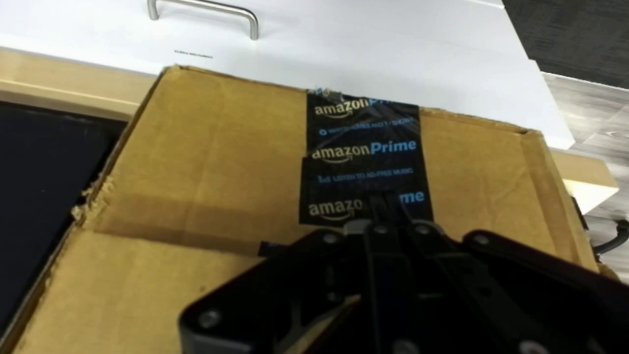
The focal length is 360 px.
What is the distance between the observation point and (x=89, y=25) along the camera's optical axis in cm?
34.9

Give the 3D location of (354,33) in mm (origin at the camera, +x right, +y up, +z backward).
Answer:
(44, 169, -421)

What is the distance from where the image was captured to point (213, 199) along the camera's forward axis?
0.166 meters

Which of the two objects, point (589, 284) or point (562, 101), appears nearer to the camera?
point (589, 284)

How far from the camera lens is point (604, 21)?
3.547ft

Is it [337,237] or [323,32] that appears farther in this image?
[323,32]

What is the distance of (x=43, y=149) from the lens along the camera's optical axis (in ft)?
0.818

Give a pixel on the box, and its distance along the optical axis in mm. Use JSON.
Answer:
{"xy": [235, 148], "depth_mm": 181}

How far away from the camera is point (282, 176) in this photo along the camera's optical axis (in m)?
0.176

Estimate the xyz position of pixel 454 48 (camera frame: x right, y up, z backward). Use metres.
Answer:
(0.166, 0.157, -0.437)

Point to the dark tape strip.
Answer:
(363, 142)

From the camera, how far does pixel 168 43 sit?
35.1 centimetres

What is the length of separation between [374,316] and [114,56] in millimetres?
350

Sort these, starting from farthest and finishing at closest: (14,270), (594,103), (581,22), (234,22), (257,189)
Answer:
1. (594,103)
2. (581,22)
3. (234,22)
4. (14,270)
5. (257,189)

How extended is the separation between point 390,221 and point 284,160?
6.8 centimetres

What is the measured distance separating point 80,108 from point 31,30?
0.100m

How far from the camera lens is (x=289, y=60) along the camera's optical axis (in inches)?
14.42

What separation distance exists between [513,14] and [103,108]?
1.180 meters

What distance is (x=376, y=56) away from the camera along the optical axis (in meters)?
0.397
